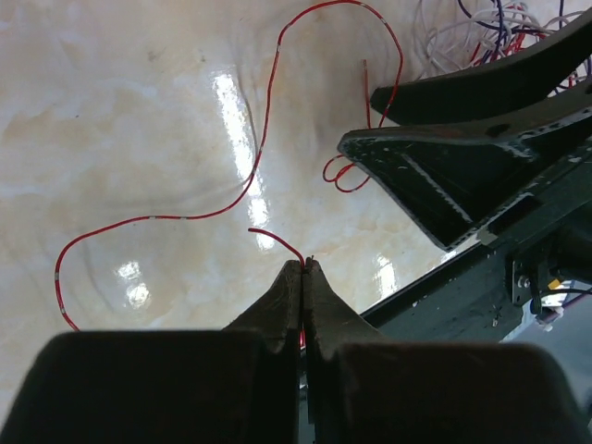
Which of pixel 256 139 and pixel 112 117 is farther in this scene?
pixel 256 139

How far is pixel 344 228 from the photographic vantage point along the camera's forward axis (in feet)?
0.808

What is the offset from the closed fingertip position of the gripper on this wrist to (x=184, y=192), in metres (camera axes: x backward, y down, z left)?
(-0.035, -0.034, 0.060)

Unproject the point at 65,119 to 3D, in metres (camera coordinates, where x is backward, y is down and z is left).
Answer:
(-0.151, -0.043, 0.099)

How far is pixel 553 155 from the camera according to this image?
134 millimetres

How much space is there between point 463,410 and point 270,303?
0.233ft

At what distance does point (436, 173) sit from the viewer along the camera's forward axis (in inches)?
6.72

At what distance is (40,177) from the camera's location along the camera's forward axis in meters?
0.151

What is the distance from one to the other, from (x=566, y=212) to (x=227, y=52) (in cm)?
17.2

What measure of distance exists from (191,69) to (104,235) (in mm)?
89

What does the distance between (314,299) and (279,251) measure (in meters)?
0.125

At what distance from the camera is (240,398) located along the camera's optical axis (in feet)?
0.107

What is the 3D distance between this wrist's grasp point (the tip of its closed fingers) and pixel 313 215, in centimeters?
8.4

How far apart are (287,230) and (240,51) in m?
0.103

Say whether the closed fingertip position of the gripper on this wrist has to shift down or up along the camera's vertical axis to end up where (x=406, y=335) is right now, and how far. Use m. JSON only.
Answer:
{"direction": "down", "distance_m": 0.077}

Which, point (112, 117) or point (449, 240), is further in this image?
point (449, 240)

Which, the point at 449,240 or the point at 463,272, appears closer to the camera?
the point at 449,240

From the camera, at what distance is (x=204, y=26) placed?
17.0cm

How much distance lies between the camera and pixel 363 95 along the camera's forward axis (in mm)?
227

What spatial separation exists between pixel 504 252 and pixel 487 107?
0.210 metres

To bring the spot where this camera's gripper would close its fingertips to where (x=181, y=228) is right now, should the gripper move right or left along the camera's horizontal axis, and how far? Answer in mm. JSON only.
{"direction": "left", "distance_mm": 63}

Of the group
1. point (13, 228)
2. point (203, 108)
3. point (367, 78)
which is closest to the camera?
point (13, 228)

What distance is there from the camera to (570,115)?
119 millimetres

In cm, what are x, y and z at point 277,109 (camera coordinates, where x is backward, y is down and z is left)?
(-20.0, -6.2, 1.3)

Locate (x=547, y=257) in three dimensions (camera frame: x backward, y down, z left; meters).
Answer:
(-0.389, 0.038, -0.268)

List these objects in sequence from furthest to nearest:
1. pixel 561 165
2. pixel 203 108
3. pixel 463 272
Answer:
pixel 463 272 → pixel 203 108 → pixel 561 165

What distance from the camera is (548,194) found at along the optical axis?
0.143 meters
